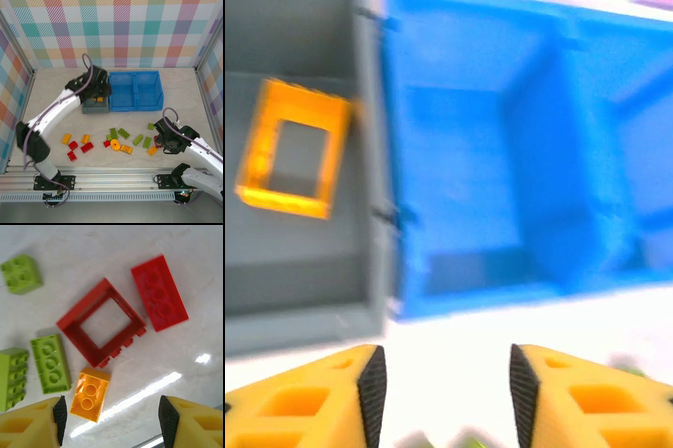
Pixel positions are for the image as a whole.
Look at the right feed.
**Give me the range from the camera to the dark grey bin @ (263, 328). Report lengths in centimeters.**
~23.2 cm

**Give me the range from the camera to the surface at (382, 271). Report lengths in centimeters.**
~22.6 cm

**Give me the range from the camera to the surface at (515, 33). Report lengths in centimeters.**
~30.3 cm

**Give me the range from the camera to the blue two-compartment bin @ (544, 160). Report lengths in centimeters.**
~32.7 cm

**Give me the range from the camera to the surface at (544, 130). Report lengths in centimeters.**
~32.3 cm

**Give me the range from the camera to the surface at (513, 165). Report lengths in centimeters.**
~37.4 cm

